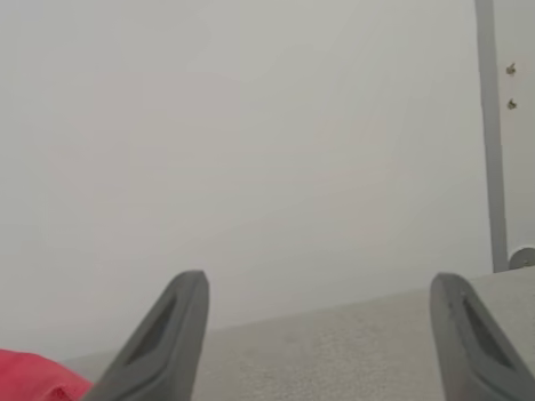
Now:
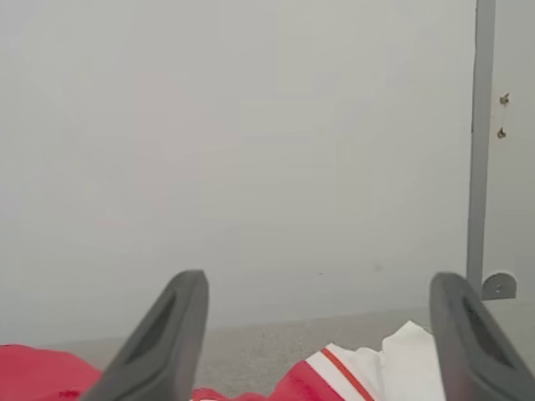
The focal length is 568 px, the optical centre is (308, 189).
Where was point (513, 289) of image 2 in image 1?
out of view
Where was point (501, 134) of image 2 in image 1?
[511, 105]
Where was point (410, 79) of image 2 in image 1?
[414, 56]
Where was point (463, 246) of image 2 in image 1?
[486, 221]
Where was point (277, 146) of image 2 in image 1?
[286, 139]
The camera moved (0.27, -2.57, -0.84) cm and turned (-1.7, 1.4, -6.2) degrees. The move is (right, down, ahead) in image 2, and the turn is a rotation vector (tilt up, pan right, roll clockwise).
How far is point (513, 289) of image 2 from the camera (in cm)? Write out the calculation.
Same point in image 1: out of view, so can't triangulate
Depth by eye ≈ 67.2 cm
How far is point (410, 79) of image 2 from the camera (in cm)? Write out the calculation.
Same point in image 1: (414, 56)
Lens distortion: small
Without the rotation = (414, 56) rotated by (1.7, -1.4, 6.2) degrees = (415, 50)
Disparity in y = 50 - 79 = -29 px
Pixels from centre = 50 - 189 = -139 px
Depth = (focal length * move down - pixels from centre * move ahead) / disparity = (568 * (-2.57) - (-139) * (-0.84)) / (-29) = (-1459.76 - 116.76) / (-29) = -1576.52 / (-29) = 54.4 cm
